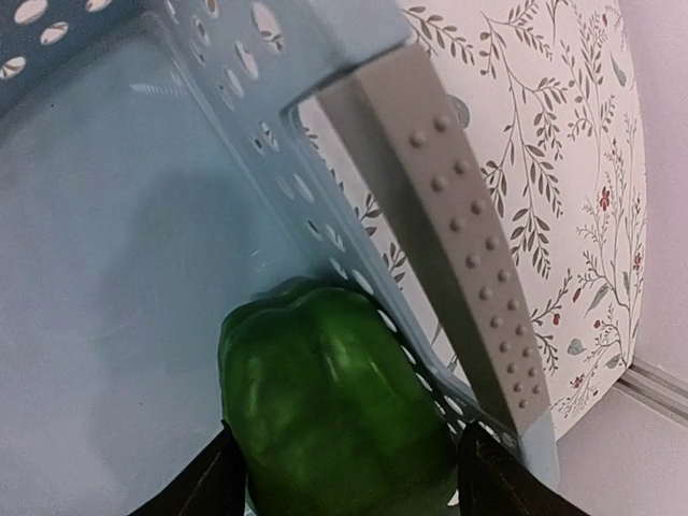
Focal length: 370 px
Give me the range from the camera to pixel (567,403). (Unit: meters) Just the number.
0.239
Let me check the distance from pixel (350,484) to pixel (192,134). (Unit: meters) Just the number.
0.108
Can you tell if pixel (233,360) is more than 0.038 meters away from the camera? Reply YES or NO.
YES
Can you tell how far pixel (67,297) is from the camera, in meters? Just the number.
0.097
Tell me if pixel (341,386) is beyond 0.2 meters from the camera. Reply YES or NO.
NO
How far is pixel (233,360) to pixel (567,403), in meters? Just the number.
0.273
